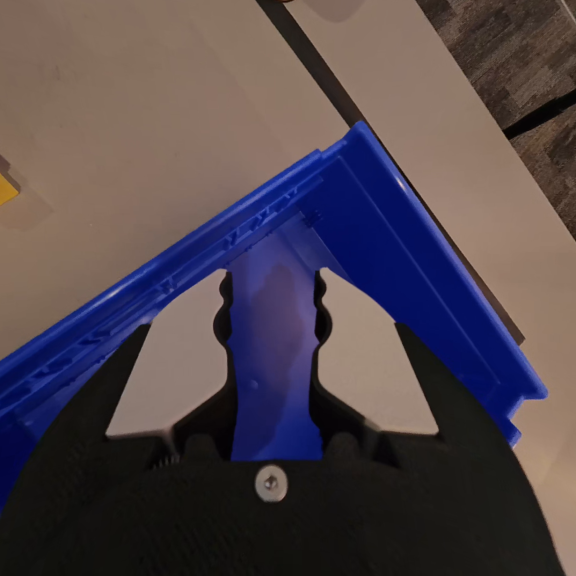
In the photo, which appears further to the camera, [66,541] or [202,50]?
[202,50]

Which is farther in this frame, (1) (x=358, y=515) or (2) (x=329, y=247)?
(2) (x=329, y=247)

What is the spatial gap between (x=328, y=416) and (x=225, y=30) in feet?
1.07

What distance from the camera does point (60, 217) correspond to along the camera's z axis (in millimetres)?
199

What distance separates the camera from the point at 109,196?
0.693 ft

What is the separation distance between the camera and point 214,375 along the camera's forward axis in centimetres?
7.5

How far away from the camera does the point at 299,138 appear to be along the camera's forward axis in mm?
267

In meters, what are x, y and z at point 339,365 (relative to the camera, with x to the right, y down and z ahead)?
(0.014, 0.022, 0.079)

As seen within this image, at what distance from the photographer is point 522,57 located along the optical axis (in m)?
1.53

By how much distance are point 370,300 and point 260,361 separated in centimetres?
15.0

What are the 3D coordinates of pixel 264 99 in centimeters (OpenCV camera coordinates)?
(-2.2, -17.4, 25.9)

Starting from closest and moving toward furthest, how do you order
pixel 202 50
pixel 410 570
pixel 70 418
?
pixel 410 570 → pixel 70 418 → pixel 202 50

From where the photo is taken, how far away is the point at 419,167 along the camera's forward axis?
0.31m

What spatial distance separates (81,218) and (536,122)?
85.6 cm

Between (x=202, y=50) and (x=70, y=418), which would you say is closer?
(x=70, y=418)

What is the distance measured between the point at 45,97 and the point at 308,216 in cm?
22.0

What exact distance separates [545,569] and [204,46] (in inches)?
13.53

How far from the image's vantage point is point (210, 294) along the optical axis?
4.21 inches

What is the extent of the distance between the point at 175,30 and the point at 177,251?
0.776 feet

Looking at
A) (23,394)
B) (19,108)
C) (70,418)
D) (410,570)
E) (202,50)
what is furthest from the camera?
(202,50)

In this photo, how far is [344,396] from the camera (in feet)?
0.23

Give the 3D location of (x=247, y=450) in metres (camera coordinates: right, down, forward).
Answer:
(-0.033, 0.131, 0.225)

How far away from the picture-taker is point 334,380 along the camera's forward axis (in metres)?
0.07
